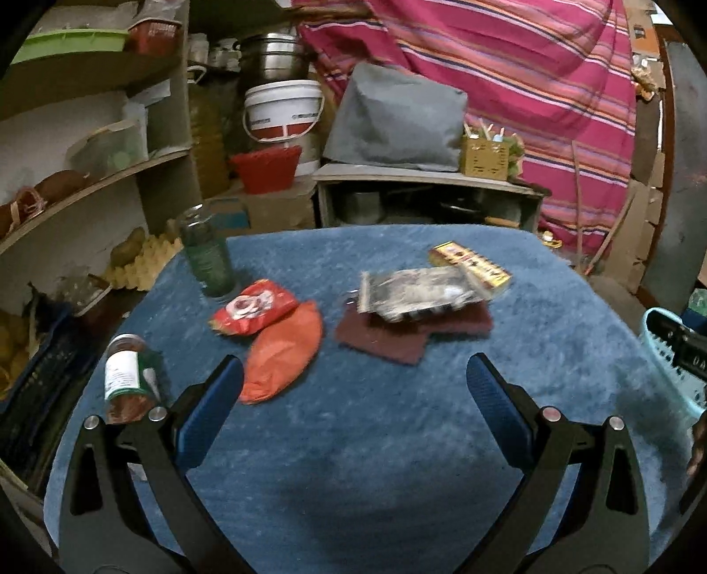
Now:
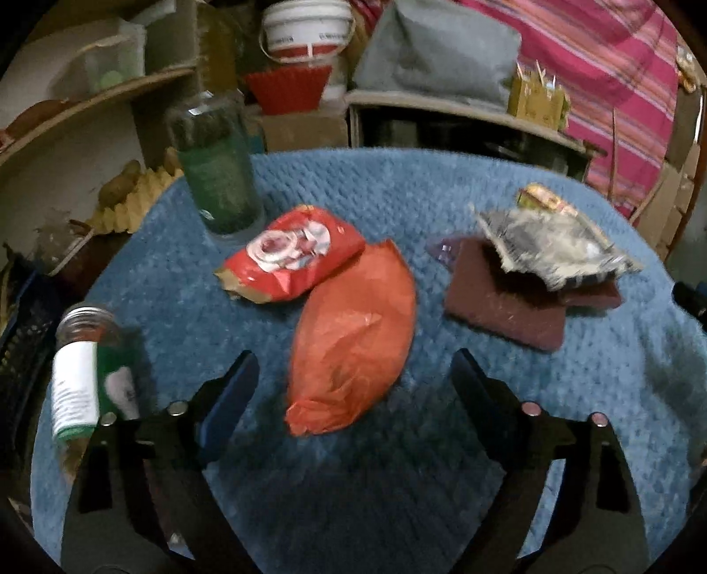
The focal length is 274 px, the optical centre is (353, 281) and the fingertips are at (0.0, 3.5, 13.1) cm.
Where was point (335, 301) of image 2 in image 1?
[274, 336]
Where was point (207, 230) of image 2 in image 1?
[203, 294]
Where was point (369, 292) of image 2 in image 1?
[294, 331]
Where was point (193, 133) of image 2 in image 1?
[191, 236]
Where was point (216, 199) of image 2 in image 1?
[208, 275]
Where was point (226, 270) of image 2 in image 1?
[215, 319]
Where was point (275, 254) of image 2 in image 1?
[243, 309]
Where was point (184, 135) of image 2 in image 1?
[186, 237]
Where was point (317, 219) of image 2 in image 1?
[268, 288]
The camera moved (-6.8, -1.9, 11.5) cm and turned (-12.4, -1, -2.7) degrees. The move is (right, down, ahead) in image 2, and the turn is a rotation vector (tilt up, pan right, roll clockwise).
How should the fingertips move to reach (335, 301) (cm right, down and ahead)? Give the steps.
In image 1: (274, 336)
Lens distortion: too large to triangulate
Depth ~ 15.9 cm
Right of the camera = (x - centre x) * depth / focal length = (335 - 353) * 15.9 / 274 = -1.0 cm
Down from the camera = (y - centre y) * depth / focal length = (301 - 281) * 15.9 / 274 = 1.2 cm
Offset = (right, down, depth) - fingertips = (-1.0, 1.2, 15.9) - (0.0, 3.5, 13.1) = (-1.0, -2.3, 2.8) cm
Would the fingertips close on that exact spot? no
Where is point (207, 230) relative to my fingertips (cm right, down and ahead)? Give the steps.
In image 1: (203, 294)
Lens distortion: too large to triangulate
Depth ~ 21.9 cm
Right of the camera ~ -13.1 cm
Down from the camera ~ -4.6 cm
Offset = (right, down, depth) - fingertips = (-13.1, -4.6, 21.9) - (0.0, 3.5, 13.1) = (-13.1, -8.1, 8.8) cm
Would the fingertips close on that exact spot? no
